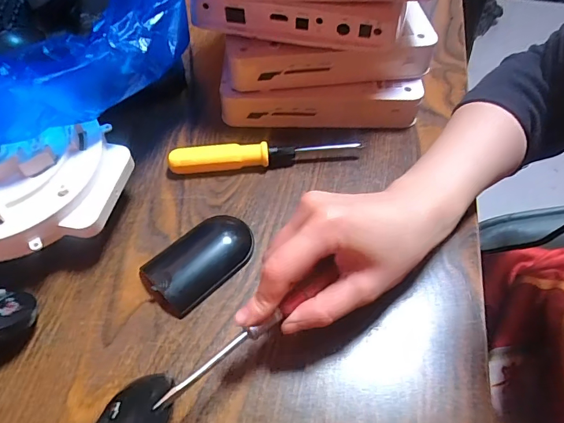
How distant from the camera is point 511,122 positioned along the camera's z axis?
0.976 feet

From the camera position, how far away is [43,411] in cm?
25.1

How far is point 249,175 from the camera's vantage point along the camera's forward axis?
352mm

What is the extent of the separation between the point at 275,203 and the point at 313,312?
12.5cm

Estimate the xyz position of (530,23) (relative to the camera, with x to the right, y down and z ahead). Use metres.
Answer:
(0.879, -0.664, 1.472)

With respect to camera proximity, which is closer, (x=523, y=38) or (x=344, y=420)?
(x=344, y=420)

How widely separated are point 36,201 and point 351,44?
0.831 feet

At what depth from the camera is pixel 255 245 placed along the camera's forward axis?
315 millimetres

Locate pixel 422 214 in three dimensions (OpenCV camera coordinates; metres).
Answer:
(0.083, 0.002, 0.247)

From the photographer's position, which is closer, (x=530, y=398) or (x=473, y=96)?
(x=473, y=96)

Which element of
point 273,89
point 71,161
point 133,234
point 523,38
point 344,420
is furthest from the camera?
point 523,38

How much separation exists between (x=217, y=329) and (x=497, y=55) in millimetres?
1631

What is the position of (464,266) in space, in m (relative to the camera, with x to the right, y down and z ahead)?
(0.134, 0.040, 0.306)

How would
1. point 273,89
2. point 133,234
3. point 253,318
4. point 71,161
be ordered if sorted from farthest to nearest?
point 273,89 > point 133,234 > point 71,161 > point 253,318

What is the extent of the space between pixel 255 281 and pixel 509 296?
0.294 m

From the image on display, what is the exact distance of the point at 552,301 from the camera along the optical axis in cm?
41.0

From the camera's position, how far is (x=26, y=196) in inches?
10.58

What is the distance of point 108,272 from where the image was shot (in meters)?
0.302

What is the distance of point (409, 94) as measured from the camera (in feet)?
1.181

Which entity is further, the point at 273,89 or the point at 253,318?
the point at 273,89

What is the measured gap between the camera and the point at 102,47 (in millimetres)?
274

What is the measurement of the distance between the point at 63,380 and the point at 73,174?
131mm

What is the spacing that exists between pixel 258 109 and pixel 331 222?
18.6cm
